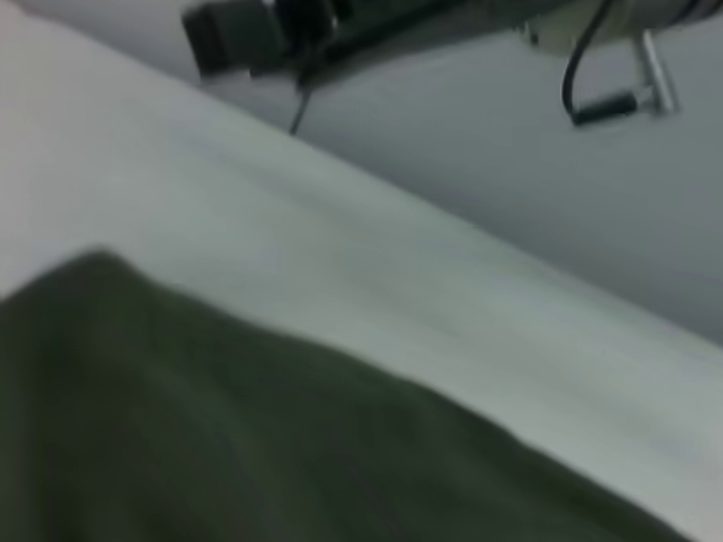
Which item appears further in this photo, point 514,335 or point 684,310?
point 684,310

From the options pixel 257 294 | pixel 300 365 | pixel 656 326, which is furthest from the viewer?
pixel 656 326

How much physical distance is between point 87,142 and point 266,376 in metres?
0.256

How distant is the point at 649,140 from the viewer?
2.568 feet

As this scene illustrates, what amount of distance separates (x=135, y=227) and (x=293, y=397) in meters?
0.167

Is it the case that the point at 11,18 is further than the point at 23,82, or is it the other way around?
the point at 11,18

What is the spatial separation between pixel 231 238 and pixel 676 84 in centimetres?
38.8

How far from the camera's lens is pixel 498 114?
2.627ft

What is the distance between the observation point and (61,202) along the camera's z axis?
0.474 meters

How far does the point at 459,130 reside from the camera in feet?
2.657

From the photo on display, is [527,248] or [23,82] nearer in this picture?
[23,82]

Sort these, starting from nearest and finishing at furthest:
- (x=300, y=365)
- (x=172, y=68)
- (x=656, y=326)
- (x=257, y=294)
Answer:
1. (x=300, y=365)
2. (x=257, y=294)
3. (x=656, y=326)
4. (x=172, y=68)

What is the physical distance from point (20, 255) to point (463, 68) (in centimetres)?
46.0

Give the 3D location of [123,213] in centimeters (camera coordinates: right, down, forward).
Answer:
(-10.9, -2.6, 49.3)

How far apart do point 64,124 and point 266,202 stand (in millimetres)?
114

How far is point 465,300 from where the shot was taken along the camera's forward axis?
0.588 meters

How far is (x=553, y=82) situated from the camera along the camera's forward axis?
2.579 feet

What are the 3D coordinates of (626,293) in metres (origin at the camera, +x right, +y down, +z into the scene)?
(0.195, 0.017, 0.804)

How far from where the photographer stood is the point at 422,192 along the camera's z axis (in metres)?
0.832

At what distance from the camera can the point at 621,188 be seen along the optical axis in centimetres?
79.7

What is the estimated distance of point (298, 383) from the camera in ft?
1.172

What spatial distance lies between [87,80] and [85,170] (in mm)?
164

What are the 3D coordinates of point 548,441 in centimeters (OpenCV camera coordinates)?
(8.0, 7.4, 46.4)
